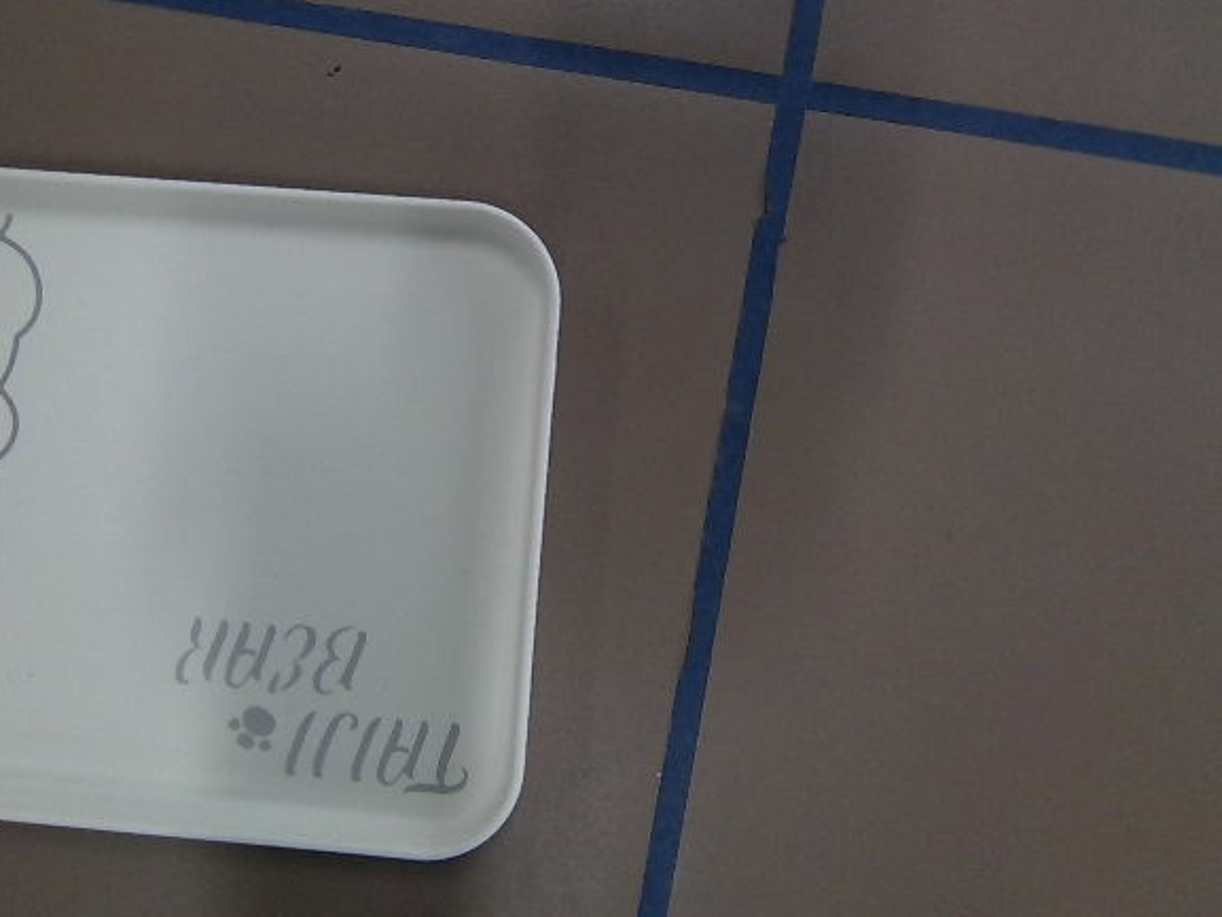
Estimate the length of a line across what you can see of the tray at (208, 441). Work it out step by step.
True size ~ 22.6 cm
Opposite edges: (170, 834), (216, 185)
Size in pixels = sqrt((216 - 170)**2 + (834 - 185)**2) = 651 px
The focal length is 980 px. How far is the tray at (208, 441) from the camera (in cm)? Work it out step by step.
Depth = focal length * true size / size in pixels = 980 * 22.6 / 651 = 34.0 cm
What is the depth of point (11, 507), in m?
0.35
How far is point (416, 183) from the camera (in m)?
0.34
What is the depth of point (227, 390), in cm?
34.5
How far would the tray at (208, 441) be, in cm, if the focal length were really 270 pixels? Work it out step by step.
Depth = focal length * true size / size in pixels = 270 * 22.6 / 651 = 9.4 cm
